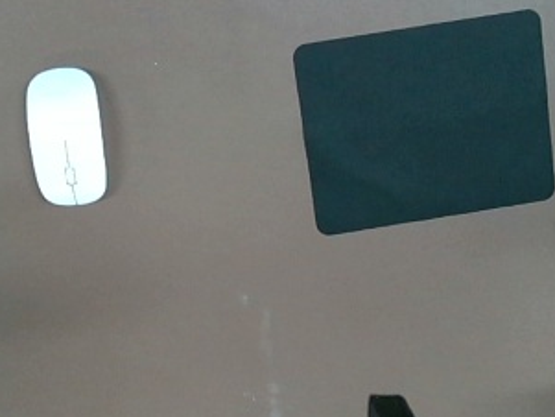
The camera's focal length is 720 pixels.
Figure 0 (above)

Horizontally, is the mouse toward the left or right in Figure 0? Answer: Left.
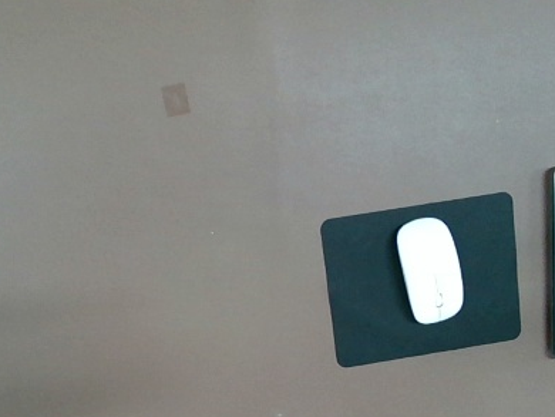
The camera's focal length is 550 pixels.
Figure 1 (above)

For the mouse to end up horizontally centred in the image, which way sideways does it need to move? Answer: Left.
